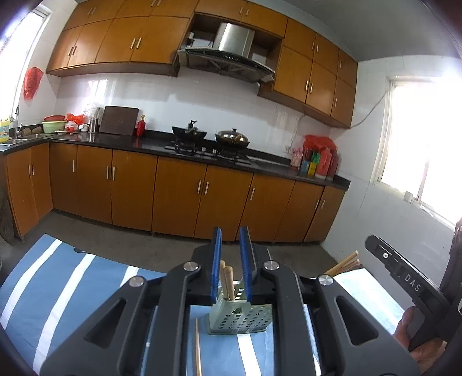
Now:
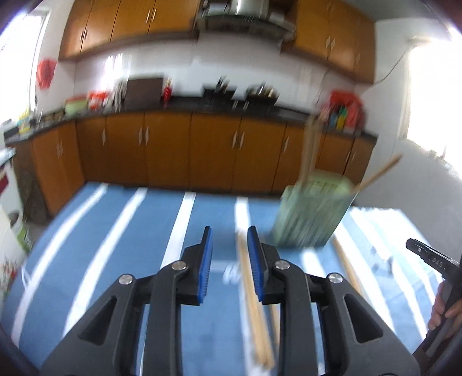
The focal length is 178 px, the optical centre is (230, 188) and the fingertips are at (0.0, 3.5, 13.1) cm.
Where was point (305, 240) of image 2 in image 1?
[240, 328]
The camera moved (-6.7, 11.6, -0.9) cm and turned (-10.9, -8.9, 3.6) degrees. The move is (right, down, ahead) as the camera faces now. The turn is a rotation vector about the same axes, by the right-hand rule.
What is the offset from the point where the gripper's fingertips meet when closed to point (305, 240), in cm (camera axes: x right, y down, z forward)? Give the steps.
Same point in image 1: (240, 328)
Lens distortion: too large to triangulate
Depth by eye: about 32.5 cm
Right of the camera: about 15.2 cm
Down from the camera: about 10.4 cm
From the fingertips = (right, down, depth) - fingertips = (15.2, 10.4, 32.5) - (0.0, 3.5, 13.1) = (15.2, 6.9, 19.4) cm
Is that point where the fingertips would close? no
